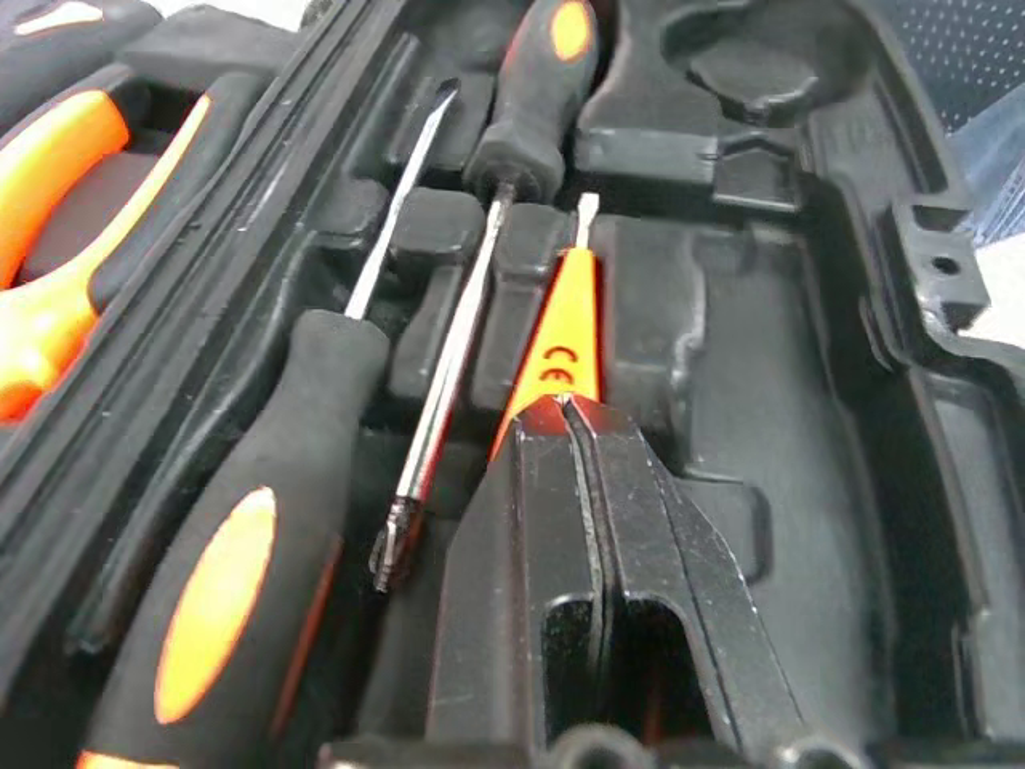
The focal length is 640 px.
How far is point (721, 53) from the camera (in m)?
0.188
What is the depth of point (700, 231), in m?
0.158
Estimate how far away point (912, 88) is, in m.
0.157
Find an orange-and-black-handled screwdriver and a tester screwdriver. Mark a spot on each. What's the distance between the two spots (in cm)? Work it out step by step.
Orange-and-black-handled screwdriver: pixel (209, 668), depth ~ 7.9 cm
Tester screwdriver: pixel (546, 72), depth ~ 16.3 cm
Gap in the image plane ~ 12.6 cm
Depth gap = 16.3 - 7.9 = 8.4 cm
Straight-line distance = sqrt(gap in the image plane**2 + depth gap**2) = sqrt(12.6**2 + 8.4**2) = 15.1 cm
